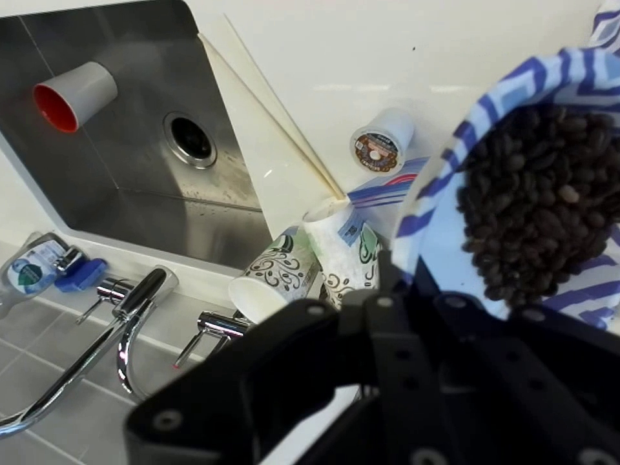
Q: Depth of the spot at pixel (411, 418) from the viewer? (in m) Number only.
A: 0.077
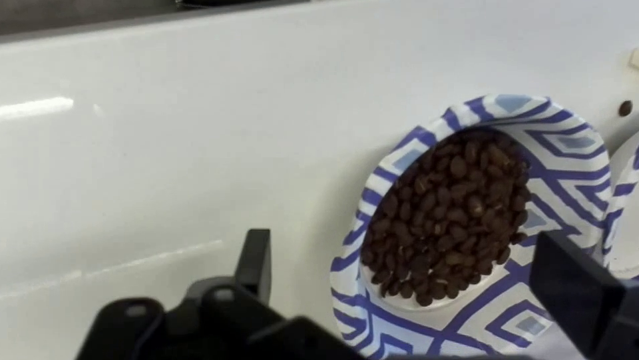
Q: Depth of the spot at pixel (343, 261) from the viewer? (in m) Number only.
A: 0.195
